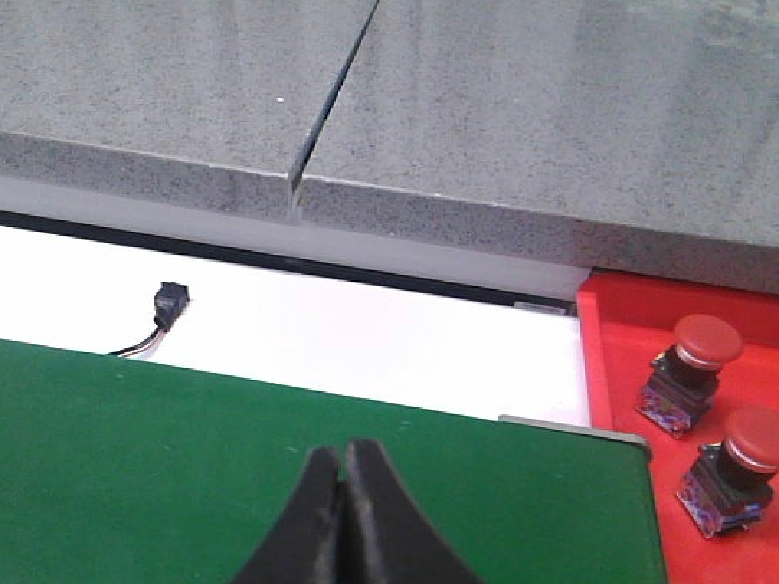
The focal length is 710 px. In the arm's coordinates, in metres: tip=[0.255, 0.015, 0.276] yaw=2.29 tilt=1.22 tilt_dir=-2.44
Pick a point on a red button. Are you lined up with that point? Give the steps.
Red button: at (709, 338)
Going straight down, the gripper lands: below the picture
Gap right in the picture ≈ 0.220 m
Gap up in the picture ≈ 0.236 m
Picture right, in the arm's axes = (cos(yaw), sin(yaw)) = (cos(2.29), sin(2.29)) = (-0.659, 0.752)
Picture up, in the arm's axes = (-sin(yaw), cos(yaw)) = (-0.752, -0.659)
Move = gap right × picture right + gap up × picture up = 0.220 × (-0.659, 0.752) + 0.236 × (-0.752, -0.659) = (-0.322, 0.010) m
Goal = tip + move = (0.255, 0.015) + (-0.322, 0.010) = (-0.067, 0.025) m
Distance to move = √((-0.322)² + 0.010²) = 0.322 m
Lined up (within 0.02 m)? 0.322 ≥ 0.02, so no
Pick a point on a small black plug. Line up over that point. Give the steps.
Small black plug: at (172, 298)
Going straight down, the gripper lands: below the picture
Gap right in the picture ≈ -0.115 m
Gap up in the picture ≈ 0.329 m
Picture right, in the arm's axes = (cos(yaw), sin(yaw)) = (cos(2.29), sin(2.29)) = (-0.659, 0.752)
Picture up, in the arm's axes = (-sin(yaw), cos(yaw)) = (-0.752, -0.659)
Move = gap right × picture right + gap up × picture up = -0.115 × (-0.659, 0.752) + 0.329 × (-0.752, -0.659) = (-0.172, -0.303) m
Goal = tip + move = (0.255, 0.015) + (-0.172, -0.303) = (0.083, -0.288) m
Distance to move = √((-0.172)² + (-0.303)²) = 0.348 m
Already lined up (within 0.02 m)? 0.348 ≥ 0.02, so no
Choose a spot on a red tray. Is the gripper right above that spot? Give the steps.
Red tray: at (740, 574)
Going straight down, the gripper lands: below the picture
Gap right in the picture ≈ 0.225 m
Gap up in the picture ≈ 0.133 m
Picture right, in the arm's axes = (cos(yaw), sin(yaw)) = (cos(2.29), sin(2.29)) = (-0.659, 0.752)
Picture up, in the arm's axes = (-sin(yaw), cos(yaw)) = (-0.752, -0.659)
Move = gap right × picture right + gap up × picture up = 0.225 × (-0.659, 0.752) + 0.133 × (-0.752, -0.659) = (-0.248, 0.082) m
Goal = tip + move = (0.255, 0.015) + (-0.248, 0.082) = (0.007, 0.097) m
Distance to move = √((-0.248)² + 0.082²) = 0.261 m
Lined up (within 0.02 m)? 0.261 ≥ 0.02, so no
